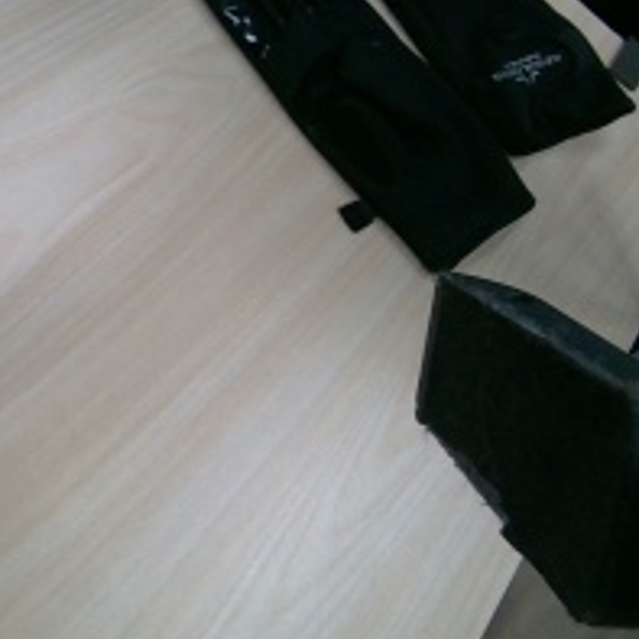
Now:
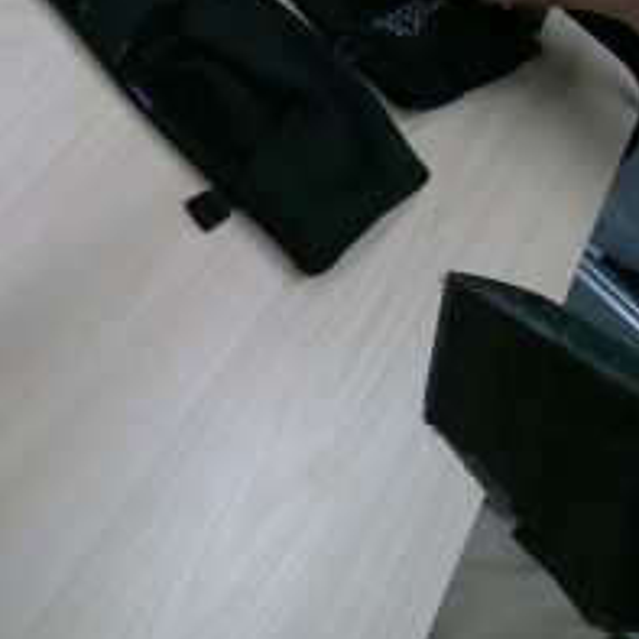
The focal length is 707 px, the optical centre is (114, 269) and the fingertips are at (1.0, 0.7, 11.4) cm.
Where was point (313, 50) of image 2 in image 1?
[439, 94]
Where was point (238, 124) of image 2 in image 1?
[382, 151]
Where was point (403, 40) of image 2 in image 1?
[517, 90]
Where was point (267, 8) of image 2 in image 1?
[404, 58]
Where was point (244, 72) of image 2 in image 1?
[386, 110]
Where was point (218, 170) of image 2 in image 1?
[365, 185]
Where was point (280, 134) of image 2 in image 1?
[414, 160]
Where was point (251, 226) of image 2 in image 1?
[389, 231]
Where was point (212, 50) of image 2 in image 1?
[362, 90]
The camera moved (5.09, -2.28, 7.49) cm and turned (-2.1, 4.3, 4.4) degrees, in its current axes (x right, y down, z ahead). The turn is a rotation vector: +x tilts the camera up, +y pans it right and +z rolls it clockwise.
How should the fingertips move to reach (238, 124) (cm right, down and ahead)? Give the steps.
In image 1: (382, 151)
Lens distortion: small
Corrected for the turn = (382, 151) rotated by (2.1, -4.3, -4.4) degrees = (314, 110)
Shift in x = 314 − 238 = 76 px
Pixels from centre = 314 − 114 = 200 px
Depth = (focal length × move right − pixels from centre × move ahead) / shift = (707 × 5.09 − 200 × 7.49) / 76 = (3598.63 − 1498) / 76 = 2100.63 / 76 = 27.6 cm
Right of the camera = (x − centre x) × depth / focal length = (238 − 114) × 27.6 / 707 = 4.8 cm
Down from the camera = (y − centre y) × depth / focal length = (124 − 269) × 27.6 / 707 = -5.7 cm
Offset = (right, down, depth) − fingertips = (4.8, -5.7, 27.6) − (1.0, 0.7, 11.4) = (3.8, -6.4, 16.2) cm
Is that point where the fingertips would close? no
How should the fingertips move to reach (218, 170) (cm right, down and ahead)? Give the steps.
In image 1: (365, 185)
Lens distortion: small
Corrected for the turn = (365, 185) rotated by (2.1, -4.3, -4.4) degrees = (300, 144)
Shift in x = 300 − 218 = 82 px
Pixels from centre = 300 − 114 = 186 px
Depth = (focal length × move right − pixels from centre × move ahead) / shift = (707 × 5.09 − 186 × 7.49) / 82 = (3598.63 − 1393.14) / 82 = 2205.49 / 82 = 26.9 cm
Right of the camera = (x − centre x) × depth / focal length = (218 − 114) × 26.9 / 707 = 4.0 cm
Down from the camera = (y − centre y) × depth / focal length = (170 − 269) × 26.9 / 707 = -3.8 cm
Offset = (right, down, depth) − fingertips = (4.0, -3.8, 26.9) − (1.0, 0.7, 11.4) = (3.0, -4.5, 15.5) cm
Is that point where the fingertips would close? no
